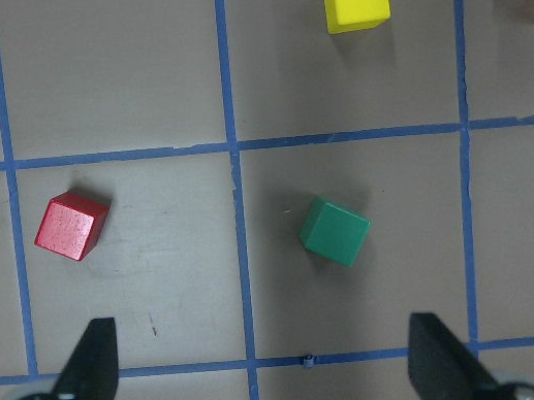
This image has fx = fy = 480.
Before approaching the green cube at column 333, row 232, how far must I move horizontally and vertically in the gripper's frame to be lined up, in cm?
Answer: right: 9.2 / down: 5.1
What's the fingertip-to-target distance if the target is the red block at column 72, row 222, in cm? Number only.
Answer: 34.6
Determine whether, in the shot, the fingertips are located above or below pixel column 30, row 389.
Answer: above
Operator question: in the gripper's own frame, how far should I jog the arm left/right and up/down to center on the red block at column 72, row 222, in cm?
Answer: left: 16.0 / down: 4.3
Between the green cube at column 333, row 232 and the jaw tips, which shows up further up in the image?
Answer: the green cube at column 333, row 232
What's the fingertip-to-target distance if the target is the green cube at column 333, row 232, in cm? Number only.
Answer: 31.4
